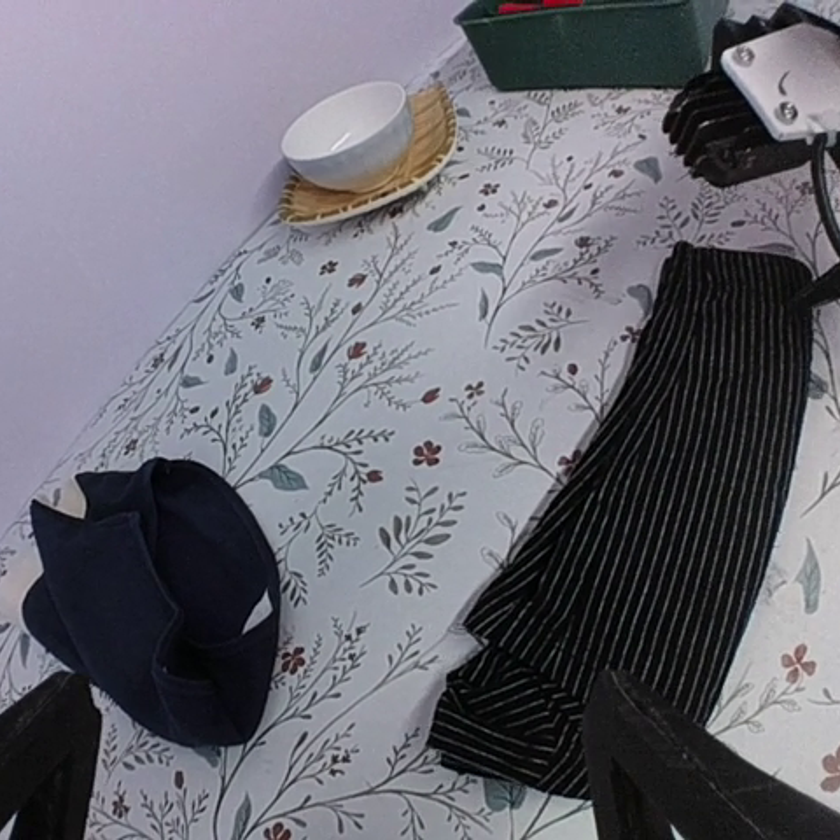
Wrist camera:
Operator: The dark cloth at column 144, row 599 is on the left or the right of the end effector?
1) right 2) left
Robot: 2
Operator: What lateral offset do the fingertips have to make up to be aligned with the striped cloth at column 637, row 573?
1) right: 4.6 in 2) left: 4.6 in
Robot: 1
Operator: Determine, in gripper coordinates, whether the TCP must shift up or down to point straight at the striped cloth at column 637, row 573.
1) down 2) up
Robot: 1
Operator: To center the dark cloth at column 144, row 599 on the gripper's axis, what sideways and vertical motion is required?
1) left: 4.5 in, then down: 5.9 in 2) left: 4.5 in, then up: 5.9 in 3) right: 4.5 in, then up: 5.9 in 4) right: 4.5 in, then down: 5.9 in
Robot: 1
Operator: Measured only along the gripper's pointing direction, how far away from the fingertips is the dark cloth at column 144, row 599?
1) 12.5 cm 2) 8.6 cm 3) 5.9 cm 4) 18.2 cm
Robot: 4
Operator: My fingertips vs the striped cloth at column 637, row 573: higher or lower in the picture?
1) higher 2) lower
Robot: 2
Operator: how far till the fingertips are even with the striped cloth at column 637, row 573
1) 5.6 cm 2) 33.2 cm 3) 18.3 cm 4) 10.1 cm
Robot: 4
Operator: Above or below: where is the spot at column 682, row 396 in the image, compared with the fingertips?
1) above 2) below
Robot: 1
